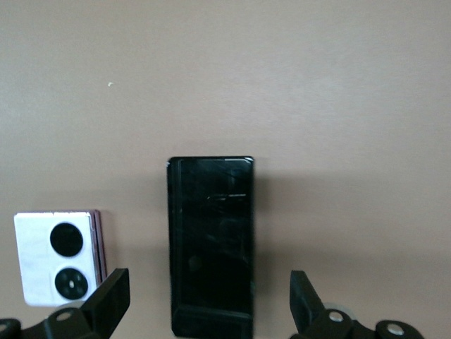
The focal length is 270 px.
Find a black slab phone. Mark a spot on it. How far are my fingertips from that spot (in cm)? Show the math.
Where the fingertips would meet: pixel (210, 276), depth: about 16.4 cm
Black slab phone: pixel (210, 188), depth: about 21.7 cm
Forward = object depth - fingertip depth = 21.7 - 16.4 = 5.3 cm
Right of the fingertips: about -0.3 cm
Down from the fingertips: about -4.9 cm
Straight-line distance = sqrt(forward^2 + right^2 + down^2) = sqrt(5.3^2 + (-0.3)^2 + (-4.9)^2) = 7.2 cm
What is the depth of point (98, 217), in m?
0.24
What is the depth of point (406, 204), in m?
0.21
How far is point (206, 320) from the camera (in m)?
0.23
